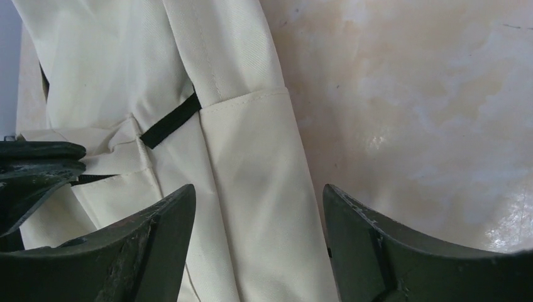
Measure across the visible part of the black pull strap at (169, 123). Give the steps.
True size ≈ 4.2 cm
Edges: (144, 144), (198, 100)
Size in pixels = √((198 - 144)² + (144 - 100)²) = 70 px
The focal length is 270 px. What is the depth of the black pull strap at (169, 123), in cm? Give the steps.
Distance from the camera = focal length · true size / size in pixels = 270 · 4.2 / 70 = 16.2 cm
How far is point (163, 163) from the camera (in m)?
0.174
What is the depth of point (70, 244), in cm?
7.4
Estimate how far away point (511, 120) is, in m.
0.136
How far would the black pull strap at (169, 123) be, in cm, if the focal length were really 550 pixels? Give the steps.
Distance from the camera = focal length · true size / size in pixels = 550 · 4.2 / 70 = 33.0 cm
